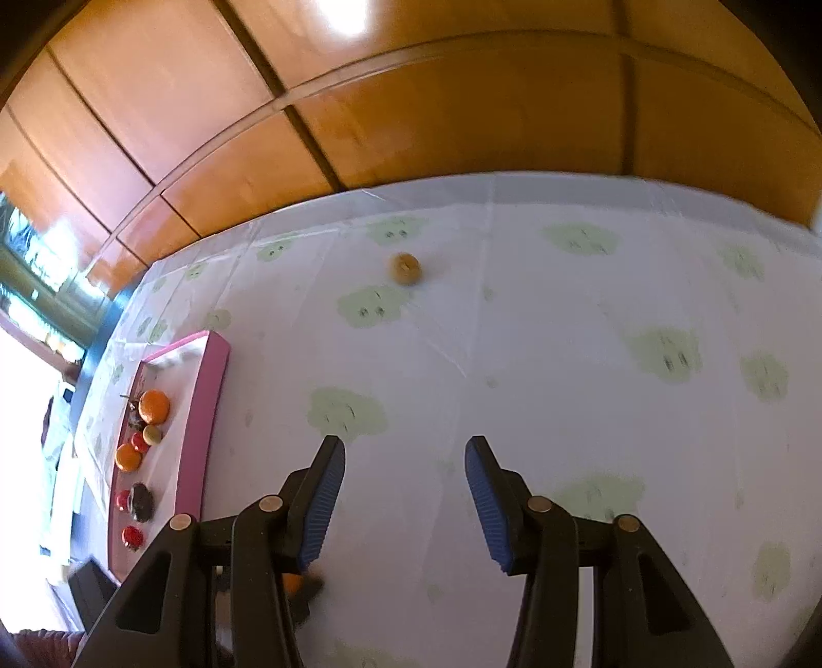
Depth-wise, of the pink-rimmed tray at (189,367) and the small round tan fruit at (406,270), the nearer is the small round tan fruit.
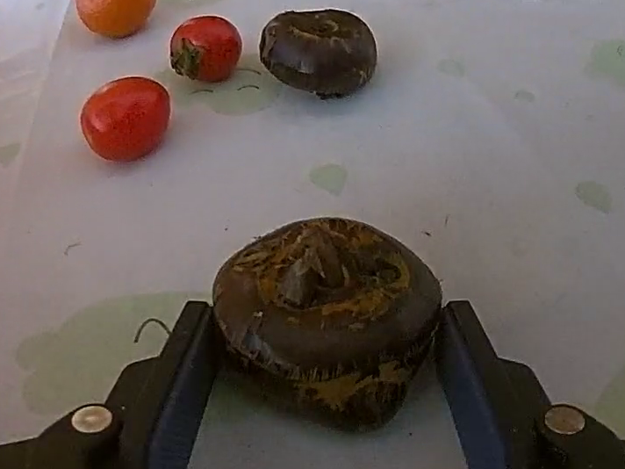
Depth-wise, of the dark brown rough fruit at (326,313) and the red tomato at (126,114), the nearer is the dark brown rough fruit.
